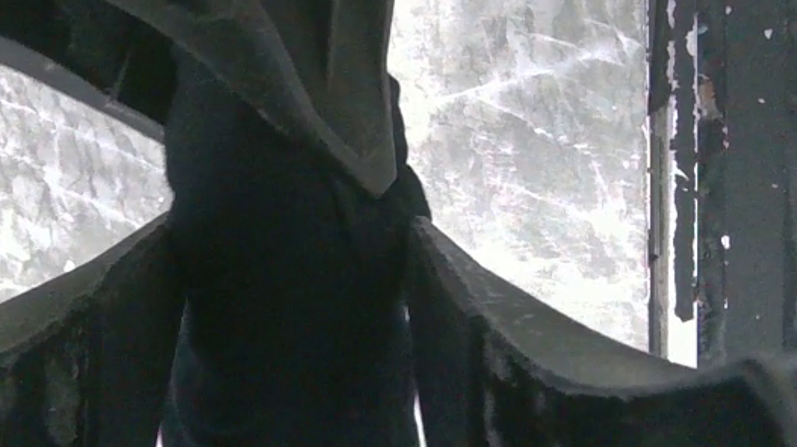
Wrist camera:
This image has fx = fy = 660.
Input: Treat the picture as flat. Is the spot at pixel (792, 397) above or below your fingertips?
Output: below
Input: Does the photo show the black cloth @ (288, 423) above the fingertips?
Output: no
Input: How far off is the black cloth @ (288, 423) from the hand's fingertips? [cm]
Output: about 4.3 cm
